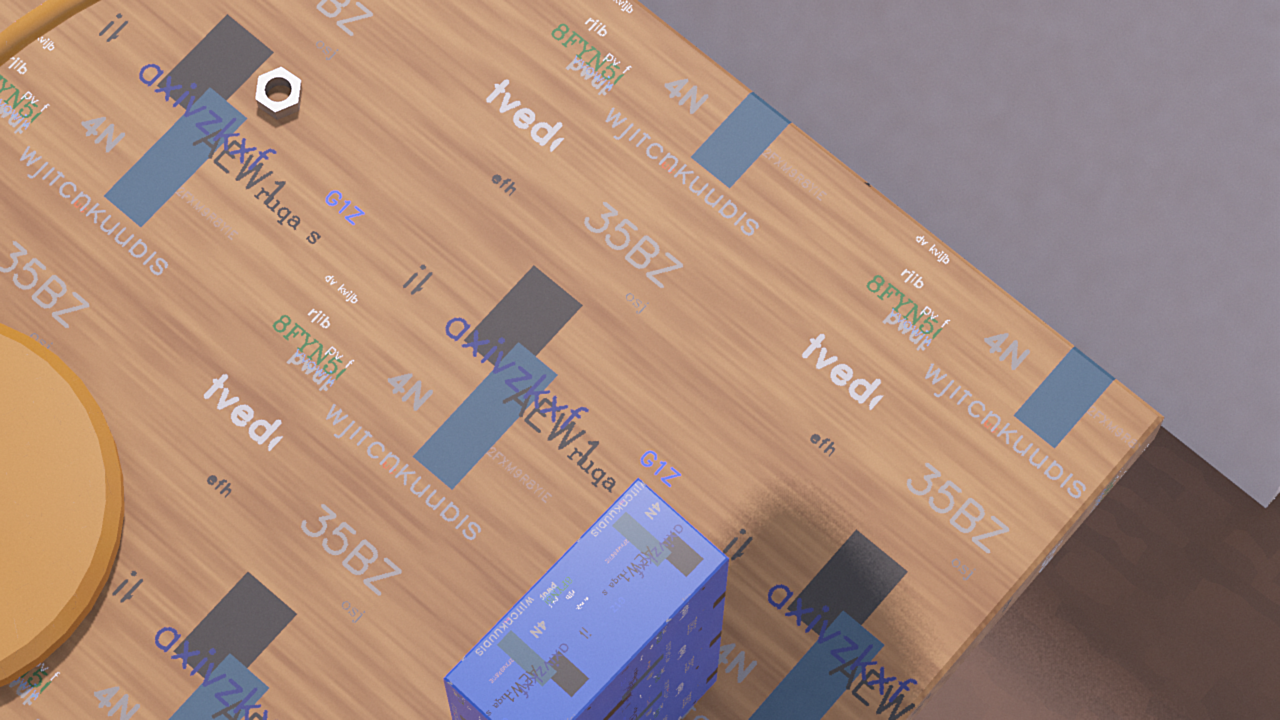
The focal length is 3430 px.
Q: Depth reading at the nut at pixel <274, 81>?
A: I'd say 1.32 metres.
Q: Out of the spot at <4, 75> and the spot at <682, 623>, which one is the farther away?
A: The spot at <4, 75> is deeper.
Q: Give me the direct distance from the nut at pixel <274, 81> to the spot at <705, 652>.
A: Roughly 0.30 metres.
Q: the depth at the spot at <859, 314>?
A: Looks like 1.29 metres.
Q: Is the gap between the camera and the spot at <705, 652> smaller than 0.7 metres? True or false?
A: False
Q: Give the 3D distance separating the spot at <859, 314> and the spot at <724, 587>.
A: Approximately 0.20 metres.
